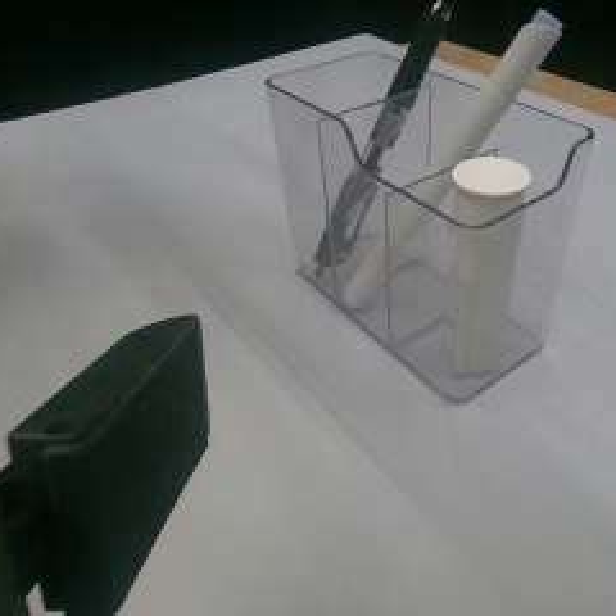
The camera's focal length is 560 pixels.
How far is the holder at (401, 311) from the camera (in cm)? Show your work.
Real size ≈ 13.0 cm
Opposite edges: (282, 180), (558, 276)
Size in pixels = √((558 − 282)² + (276 − 180)²) = 292 px
Depth = focal length × real size ÷ size in pixels = 560 × 13.0 ÷ 292 = 24.9 cm
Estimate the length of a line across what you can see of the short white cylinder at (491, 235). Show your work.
Real size ≈ 8.4 cm
Opposite edges: (491, 157), (491, 370)
Size in pixels = 370 − 157 = 213 px
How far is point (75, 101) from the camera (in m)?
0.538
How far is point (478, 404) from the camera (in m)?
0.229
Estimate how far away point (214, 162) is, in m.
0.408
